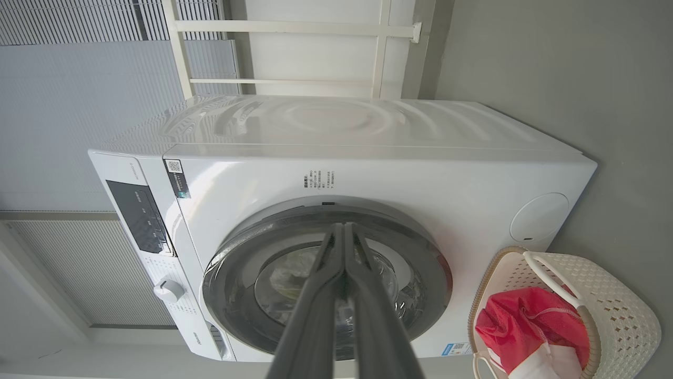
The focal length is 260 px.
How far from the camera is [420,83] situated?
90.2cm

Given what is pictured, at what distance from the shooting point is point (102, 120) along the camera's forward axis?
102.4cm

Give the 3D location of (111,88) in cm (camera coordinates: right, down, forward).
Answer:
(-86.9, -38.6, 96.2)

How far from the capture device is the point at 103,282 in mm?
1472

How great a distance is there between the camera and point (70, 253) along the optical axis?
1.352 m

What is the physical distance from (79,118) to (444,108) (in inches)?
54.31

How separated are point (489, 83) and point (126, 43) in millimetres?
1192

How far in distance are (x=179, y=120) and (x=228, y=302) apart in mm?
356

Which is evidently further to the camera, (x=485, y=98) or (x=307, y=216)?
(x=485, y=98)

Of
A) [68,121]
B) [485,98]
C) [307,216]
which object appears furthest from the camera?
[68,121]

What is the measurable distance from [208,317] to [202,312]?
0.064 ft

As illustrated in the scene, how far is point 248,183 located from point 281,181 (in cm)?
4.9

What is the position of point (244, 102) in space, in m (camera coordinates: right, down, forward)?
(-0.219, -0.206, 0.618)

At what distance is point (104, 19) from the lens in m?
0.851

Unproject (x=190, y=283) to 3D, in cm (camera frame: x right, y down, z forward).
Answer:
(-28.2, 18.5, 49.4)

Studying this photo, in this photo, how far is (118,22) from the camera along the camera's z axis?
858 mm

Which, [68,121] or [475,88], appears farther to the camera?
[68,121]

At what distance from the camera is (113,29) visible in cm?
86.8

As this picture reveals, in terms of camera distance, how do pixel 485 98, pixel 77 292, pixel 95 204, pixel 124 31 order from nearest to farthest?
1. pixel 485 98
2. pixel 124 31
3. pixel 95 204
4. pixel 77 292

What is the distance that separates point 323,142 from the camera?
0.417m

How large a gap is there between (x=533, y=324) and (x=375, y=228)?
284 millimetres

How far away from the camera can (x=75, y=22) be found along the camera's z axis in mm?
847
